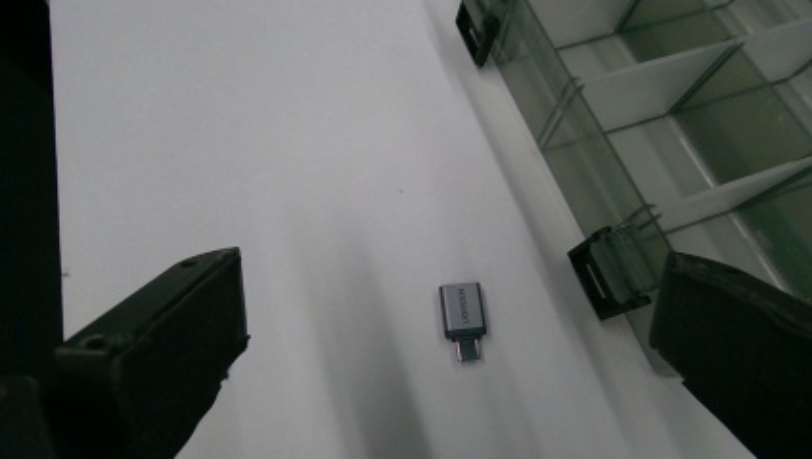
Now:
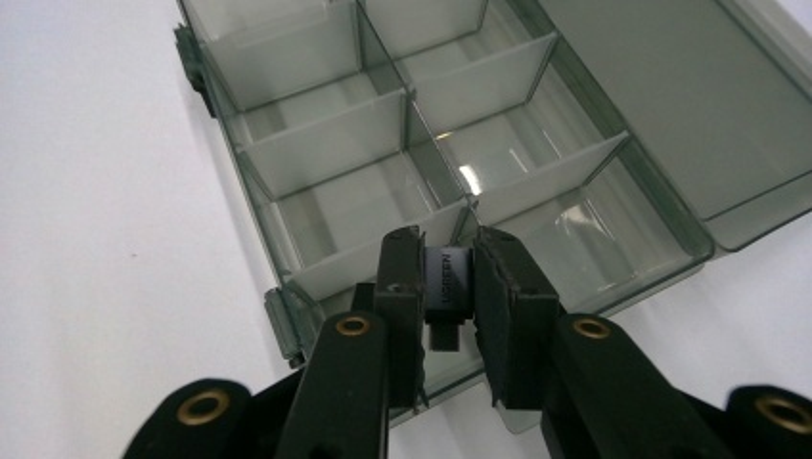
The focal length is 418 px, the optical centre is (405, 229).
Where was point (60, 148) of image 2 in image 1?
[317, 81]
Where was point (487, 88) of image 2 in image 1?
[782, 55]
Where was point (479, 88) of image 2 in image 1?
[777, 53]
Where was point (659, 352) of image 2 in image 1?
out of view
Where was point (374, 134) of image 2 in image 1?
[667, 90]
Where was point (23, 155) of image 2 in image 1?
[283, 85]
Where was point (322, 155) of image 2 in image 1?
[617, 106]
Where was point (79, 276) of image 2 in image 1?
[349, 204]
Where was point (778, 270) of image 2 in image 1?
out of view
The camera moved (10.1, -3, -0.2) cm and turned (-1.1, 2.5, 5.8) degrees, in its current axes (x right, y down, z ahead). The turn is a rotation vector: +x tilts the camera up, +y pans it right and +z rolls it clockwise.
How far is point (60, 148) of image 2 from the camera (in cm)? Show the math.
In image 1: (317, 81)
Lens distortion: small
With the camera's turn undone = (317, 81) rotated by (1.1, -2.5, -5.8) degrees = (282, 81)
Disparity in x = 282 - 60 = 222 px
Pixels from centre = 282 - 405 = -123 px
Depth = (focal length * move right - pixels from centre * move ahead) / disparity = (418 * 10.1 - (-123) * (-0.2)) / 222 = (4221.8 - 24.6) / 222 = 4197.2 / 222 = 18.9 cm
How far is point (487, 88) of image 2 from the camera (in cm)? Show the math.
In image 1: (782, 55)
Lens distortion: small
With the camera's turn undone = (782, 55) rotated by (1.1, -2.5, -5.8) degrees = (734, 17)
Disparity in x = 734 - 487 = 247 px
Pixels from centre = 734 - 405 = 329 px
Depth = (focal length * move right - pixels from centre * move ahead) / disparity = (418 * 10.1 - 329 * (-0.2)) / 247 = (4221.8 - (-65.8)) / 247 = 4287.6 / 247 = 17.4 cm
